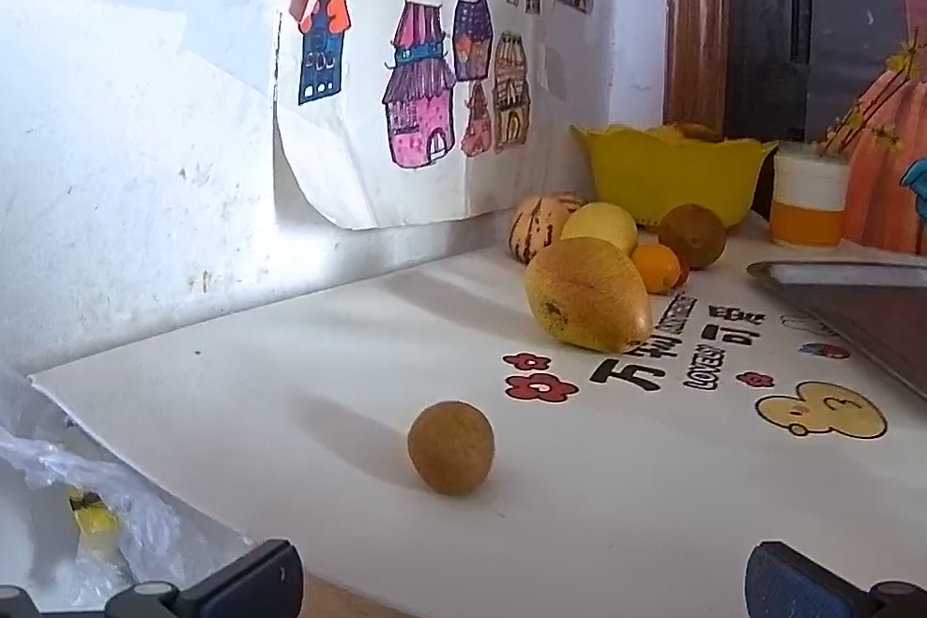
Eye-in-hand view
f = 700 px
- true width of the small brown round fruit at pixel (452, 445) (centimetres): 2.6
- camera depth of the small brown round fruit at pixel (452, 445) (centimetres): 20.3
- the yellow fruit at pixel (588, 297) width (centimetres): 5.4
